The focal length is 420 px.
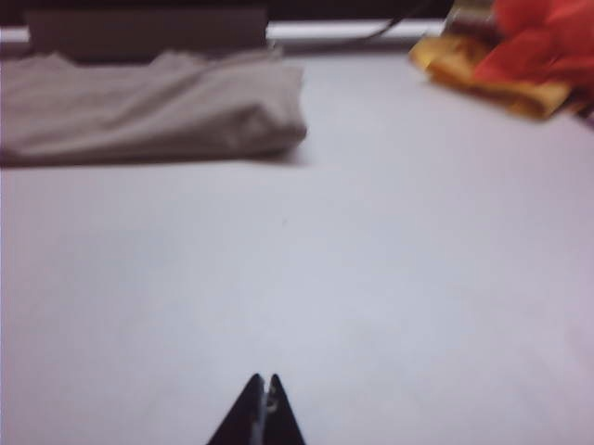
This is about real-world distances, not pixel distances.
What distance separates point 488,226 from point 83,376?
29.4cm

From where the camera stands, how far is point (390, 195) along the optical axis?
364 mm

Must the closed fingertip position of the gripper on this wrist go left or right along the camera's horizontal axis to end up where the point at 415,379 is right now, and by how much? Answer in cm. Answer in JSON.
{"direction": "right", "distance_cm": 7.0}

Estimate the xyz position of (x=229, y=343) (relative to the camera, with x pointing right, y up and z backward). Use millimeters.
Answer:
(-42, -71, -245)

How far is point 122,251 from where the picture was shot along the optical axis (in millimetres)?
304

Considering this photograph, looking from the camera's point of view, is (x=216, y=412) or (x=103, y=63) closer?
(x=216, y=412)

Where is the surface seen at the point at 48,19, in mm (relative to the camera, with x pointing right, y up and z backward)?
(-387, 308, -643)

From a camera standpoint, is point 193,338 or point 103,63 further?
point 103,63

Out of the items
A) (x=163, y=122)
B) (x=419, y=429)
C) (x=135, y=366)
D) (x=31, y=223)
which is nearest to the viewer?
(x=419, y=429)

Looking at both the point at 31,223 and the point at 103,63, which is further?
the point at 103,63

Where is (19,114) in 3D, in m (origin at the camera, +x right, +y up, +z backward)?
(-0.295, 0.111, -0.440)

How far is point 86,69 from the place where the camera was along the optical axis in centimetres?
58.0

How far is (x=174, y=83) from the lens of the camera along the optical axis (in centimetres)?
44.1

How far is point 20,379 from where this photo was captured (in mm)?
225

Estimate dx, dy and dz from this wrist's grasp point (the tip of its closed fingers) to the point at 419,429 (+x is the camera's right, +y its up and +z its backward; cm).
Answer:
(6.7, -6.5, -11.3)

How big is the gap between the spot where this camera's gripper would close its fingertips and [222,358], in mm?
152

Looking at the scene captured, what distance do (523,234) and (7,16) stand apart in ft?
2.598

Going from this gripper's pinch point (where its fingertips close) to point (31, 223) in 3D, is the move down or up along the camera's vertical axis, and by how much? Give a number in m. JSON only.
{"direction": "up", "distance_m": 0.035}

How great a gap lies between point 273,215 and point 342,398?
6.29 inches

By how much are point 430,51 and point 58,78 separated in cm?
50.6

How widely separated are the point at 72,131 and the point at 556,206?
45.6cm

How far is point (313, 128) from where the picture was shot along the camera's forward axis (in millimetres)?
462

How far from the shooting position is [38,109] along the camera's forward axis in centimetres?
44.9

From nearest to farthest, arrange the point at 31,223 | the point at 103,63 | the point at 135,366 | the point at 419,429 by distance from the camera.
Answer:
the point at 419,429 → the point at 135,366 → the point at 31,223 → the point at 103,63

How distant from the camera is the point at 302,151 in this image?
420 millimetres

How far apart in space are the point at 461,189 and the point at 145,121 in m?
0.305

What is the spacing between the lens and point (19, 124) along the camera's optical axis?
42.8 centimetres
